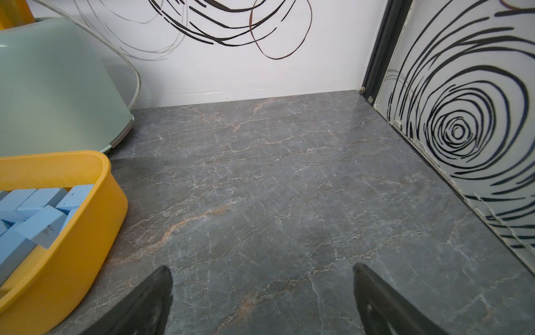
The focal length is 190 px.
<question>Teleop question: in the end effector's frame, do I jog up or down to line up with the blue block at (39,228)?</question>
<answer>down</answer>
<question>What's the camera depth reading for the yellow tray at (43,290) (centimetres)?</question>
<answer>13.4 cm</answer>
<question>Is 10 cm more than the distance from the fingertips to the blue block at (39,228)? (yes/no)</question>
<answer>no</answer>
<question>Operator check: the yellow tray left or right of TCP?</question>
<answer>left</answer>
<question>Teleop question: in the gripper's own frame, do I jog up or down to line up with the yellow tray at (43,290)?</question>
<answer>down</answer>
